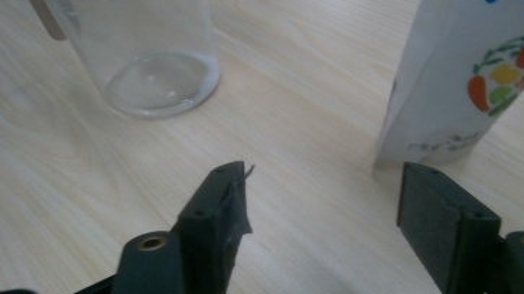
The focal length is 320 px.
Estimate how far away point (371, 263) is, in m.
0.15
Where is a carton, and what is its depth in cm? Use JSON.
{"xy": [487, 69], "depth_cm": 12.1}
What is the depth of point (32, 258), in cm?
14.1
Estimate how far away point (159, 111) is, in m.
0.20
